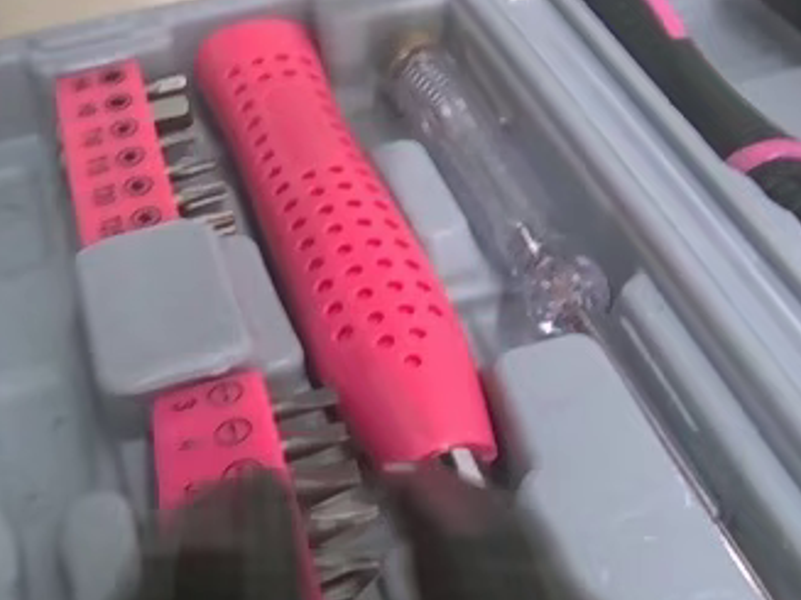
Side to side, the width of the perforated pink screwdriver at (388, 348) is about 0.021m.
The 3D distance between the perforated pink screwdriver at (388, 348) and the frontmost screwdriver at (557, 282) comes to 0.035m.
